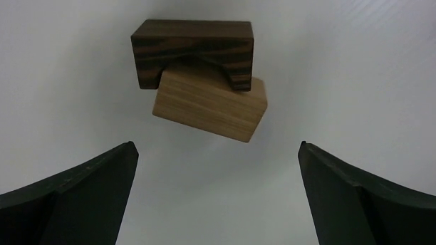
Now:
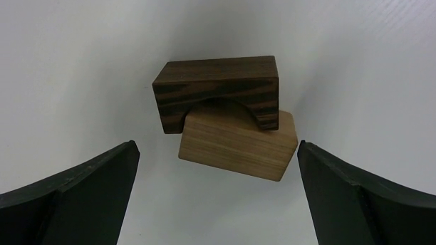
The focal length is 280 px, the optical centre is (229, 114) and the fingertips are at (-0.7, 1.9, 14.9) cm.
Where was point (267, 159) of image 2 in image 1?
[237, 119]
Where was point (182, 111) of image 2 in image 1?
[158, 66]
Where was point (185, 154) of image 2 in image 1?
[159, 111]
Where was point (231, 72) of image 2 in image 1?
[209, 31]
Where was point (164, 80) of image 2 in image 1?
[143, 34]
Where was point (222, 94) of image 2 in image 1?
[198, 51]
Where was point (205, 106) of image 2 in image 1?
[182, 64]
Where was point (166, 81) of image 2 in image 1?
[144, 35]
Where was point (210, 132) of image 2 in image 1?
[185, 89]
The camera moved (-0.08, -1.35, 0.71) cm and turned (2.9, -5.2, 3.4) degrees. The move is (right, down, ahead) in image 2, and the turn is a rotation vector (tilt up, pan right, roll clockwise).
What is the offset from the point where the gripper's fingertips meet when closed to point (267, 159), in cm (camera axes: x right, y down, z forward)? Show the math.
Same point in image 1: (237, 119)
Lens distortion: small
Without the rotation = (237, 119) rotated by (-2.9, 5.2, -3.4) degrees = (263, 132)
Parallax in y = 132 - 159 = -27 px
Pixels from centre = 132 - 114 = 18 px
Depth = (focal length · move down - pixels from centre · move ahead) / parallax = (280 · (-1.35) - 18 · 0.71) / (-27) = (-378 - 12.78) / (-27) = -390.78 / (-27) = 14.5 cm
Right of the camera = (x - centre x) · depth / focal length = (267 - 229) · 14.5 / 280 = 2.0 cm
Down from the camera = (y - centre y) · depth / focal length = (159 - 114) · 14.5 / 280 = 2.3 cm
Offset = (right, down, depth) - fingertips = (2.0, 2.3, 14.5) - (-0.7, 1.9, 14.9) = (2.7, 0.4, -0.4) cm
If I closed now, would that point be between the fingertips? maybe
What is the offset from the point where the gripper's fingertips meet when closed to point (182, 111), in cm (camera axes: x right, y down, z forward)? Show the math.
Same point in image 1: (158, 66)
Lens distortion: small
Without the rotation = (158, 66) rotated by (-2.9, 5.2, -3.4) degrees = (183, 85)
Parallax in y = 85 - 111 = -26 px
Pixels from centre = 85 - 114 = -29 px
Depth = (focal length · move down - pixels from centre · move ahead) / parallax = (280 · (-1.35) - (-29) · 0.71) / (-26) = (-378 - (-20.59)) / (-26) = -357.41 / (-26) = 13.7 cm
Right of the camera = (x - centre x) · depth / focal length = (182 - 229) · 13.7 / 280 = -2.3 cm
Down from the camera = (y - centre y) · depth / focal length = (111 - 114) · 13.7 / 280 = -0.1 cm
Offset = (right, down, depth) - fingertips = (-2.3, -0.1, 13.7) - (-0.7, 1.9, 14.9) = (-1.6, -2.0, -1.2) cm
If I closed now, would that point be between the fingertips? no
